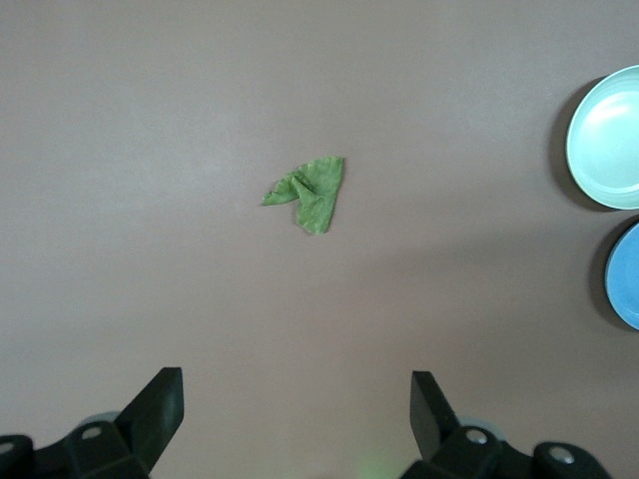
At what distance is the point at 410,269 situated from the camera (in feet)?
1.972

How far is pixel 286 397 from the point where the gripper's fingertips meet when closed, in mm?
515

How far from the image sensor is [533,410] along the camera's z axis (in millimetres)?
646

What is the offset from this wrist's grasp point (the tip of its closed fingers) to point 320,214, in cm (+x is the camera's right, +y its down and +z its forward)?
(0.8, -10.6, 41.0)

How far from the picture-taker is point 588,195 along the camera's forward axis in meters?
0.554

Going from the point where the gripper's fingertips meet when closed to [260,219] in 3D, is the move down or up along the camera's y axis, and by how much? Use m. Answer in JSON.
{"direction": "up", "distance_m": 0.100}

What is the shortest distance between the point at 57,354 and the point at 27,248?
0.580 ft

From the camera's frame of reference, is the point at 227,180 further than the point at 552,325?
No

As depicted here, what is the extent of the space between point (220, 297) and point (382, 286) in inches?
10.06

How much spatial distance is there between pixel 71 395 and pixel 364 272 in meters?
0.526

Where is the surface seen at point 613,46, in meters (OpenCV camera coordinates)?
(0.411, -0.279, 0.543)

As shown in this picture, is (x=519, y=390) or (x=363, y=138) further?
(x=519, y=390)

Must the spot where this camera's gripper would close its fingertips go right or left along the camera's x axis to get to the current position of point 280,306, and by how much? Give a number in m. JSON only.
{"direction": "left", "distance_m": 0.057}

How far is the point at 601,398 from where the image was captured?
64.3 centimetres

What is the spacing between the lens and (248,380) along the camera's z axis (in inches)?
24.93

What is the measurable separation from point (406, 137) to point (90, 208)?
484 mm

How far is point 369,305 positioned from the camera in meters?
0.611

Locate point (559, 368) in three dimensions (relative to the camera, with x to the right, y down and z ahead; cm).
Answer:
(39.1, 20.6, 63.3)

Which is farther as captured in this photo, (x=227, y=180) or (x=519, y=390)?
(x=519, y=390)

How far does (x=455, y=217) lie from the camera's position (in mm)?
586

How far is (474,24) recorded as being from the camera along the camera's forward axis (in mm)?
537

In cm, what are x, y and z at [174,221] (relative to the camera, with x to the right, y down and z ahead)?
(-22.5, -3.5, 58.4)

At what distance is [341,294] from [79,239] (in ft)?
1.353

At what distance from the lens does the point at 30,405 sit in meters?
0.638

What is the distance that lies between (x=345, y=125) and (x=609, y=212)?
424 mm
